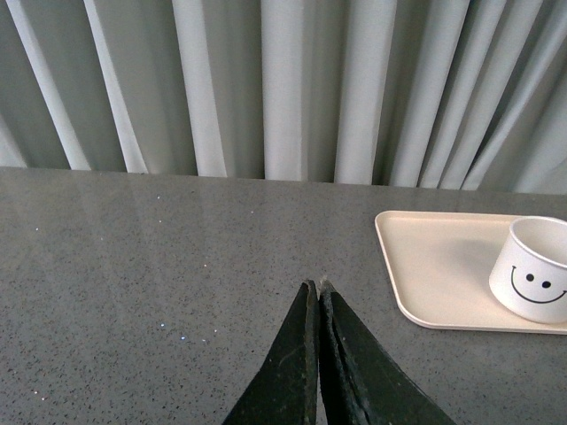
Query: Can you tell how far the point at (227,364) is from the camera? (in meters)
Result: 0.334
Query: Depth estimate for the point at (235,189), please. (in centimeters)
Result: 63.3
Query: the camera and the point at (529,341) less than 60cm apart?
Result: Yes.
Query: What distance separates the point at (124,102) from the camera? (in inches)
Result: 22.4
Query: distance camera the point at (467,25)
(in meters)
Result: 0.489
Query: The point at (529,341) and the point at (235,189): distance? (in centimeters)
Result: 47.0
